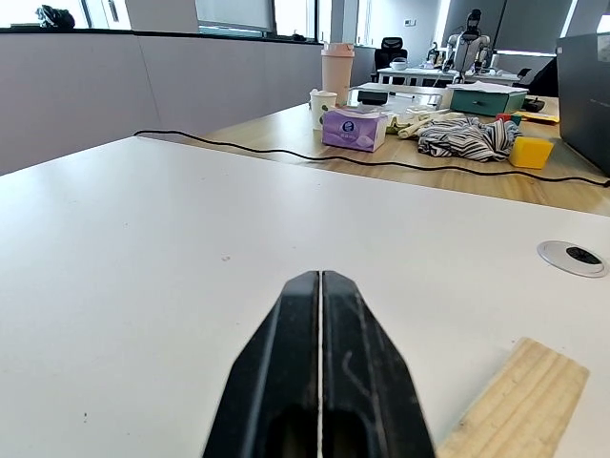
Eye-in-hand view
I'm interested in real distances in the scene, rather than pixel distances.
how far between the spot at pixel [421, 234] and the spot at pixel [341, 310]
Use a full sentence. The spot at pixel [421, 234] and the spot at pixel [341, 310] sit about 0.266 meters from each other.
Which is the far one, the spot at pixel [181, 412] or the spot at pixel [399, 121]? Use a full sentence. Between the spot at pixel [181, 412] and the spot at pixel [399, 121], the greater distance from the camera belongs to the spot at pixel [399, 121].
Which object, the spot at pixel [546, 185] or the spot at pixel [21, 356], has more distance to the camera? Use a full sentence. Of the spot at pixel [546, 185] and the spot at pixel [21, 356], the more distant from the viewpoint is the spot at pixel [546, 185].
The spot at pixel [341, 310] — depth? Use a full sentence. The distance from the camera to the spot at pixel [341, 310] is 0.073 meters.
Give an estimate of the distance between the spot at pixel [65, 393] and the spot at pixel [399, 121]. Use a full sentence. Between the spot at pixel [65, 393] and the spot at pixel [399, 121], the distance is 0.796 meters.
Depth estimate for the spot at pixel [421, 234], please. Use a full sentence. From the lens, the spot at pixel [421, 234] is about 0.313 meters away.
